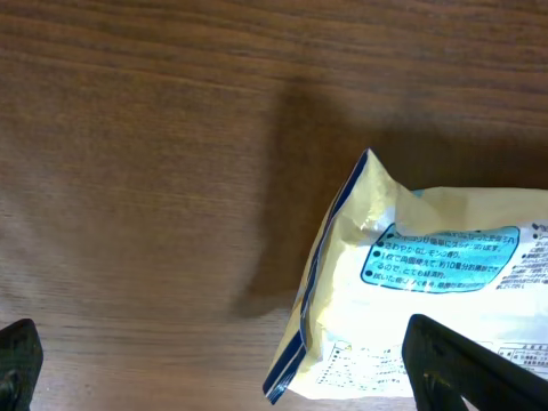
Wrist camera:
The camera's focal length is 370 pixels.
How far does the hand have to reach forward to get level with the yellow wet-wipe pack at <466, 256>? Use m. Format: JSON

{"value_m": 0.057}

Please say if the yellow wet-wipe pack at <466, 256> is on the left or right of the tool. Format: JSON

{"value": "right"}

